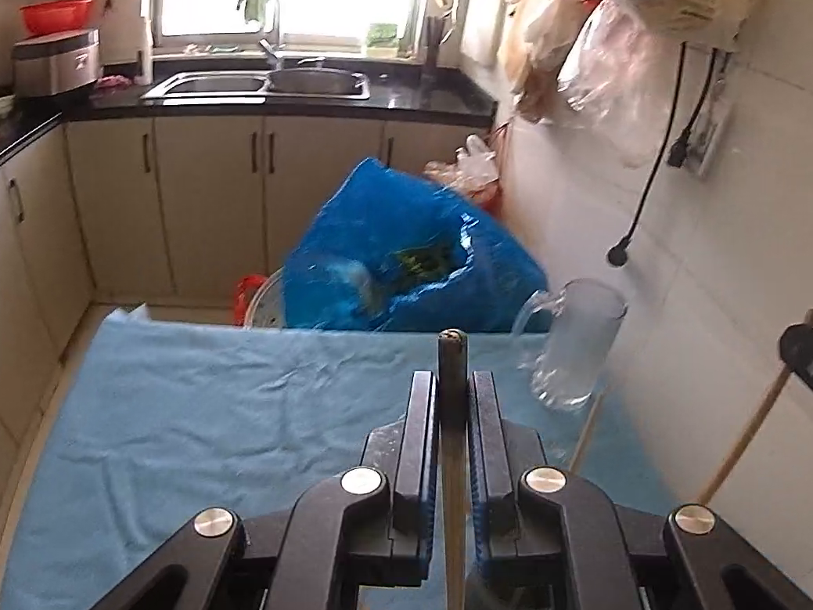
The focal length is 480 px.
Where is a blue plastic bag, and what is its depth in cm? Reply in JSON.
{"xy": [399, 251], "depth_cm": 91.3}
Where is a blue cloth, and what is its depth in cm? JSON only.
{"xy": [177, 421], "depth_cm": 45.2}
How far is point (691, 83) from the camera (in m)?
0.595
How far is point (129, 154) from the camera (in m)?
1.263
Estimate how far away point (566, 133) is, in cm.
99.5
